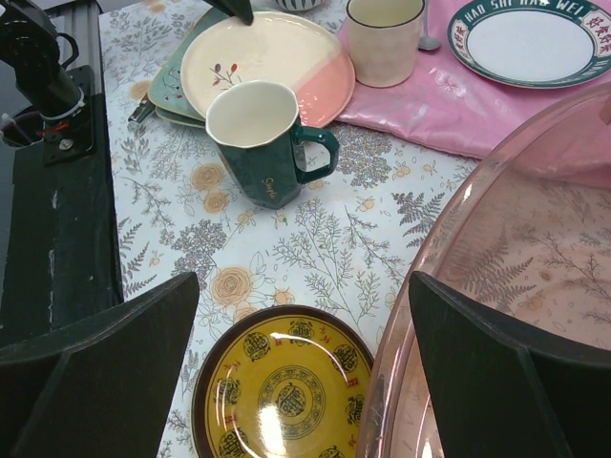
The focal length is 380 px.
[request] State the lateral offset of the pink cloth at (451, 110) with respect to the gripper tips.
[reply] right by 16.8 cm
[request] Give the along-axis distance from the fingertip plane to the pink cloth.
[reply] 30.6 cm
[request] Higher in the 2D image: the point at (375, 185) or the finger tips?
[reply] the point at (375, 185)
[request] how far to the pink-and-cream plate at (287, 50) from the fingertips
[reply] 41.6 cm
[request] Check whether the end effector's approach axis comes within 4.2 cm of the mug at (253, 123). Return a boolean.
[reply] false
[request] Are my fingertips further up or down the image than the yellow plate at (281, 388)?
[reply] up
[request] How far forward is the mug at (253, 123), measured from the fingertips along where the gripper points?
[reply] 20.5 cm
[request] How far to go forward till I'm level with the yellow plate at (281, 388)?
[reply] 1.8 cm
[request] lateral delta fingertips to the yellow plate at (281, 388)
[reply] left by 1.9 cm
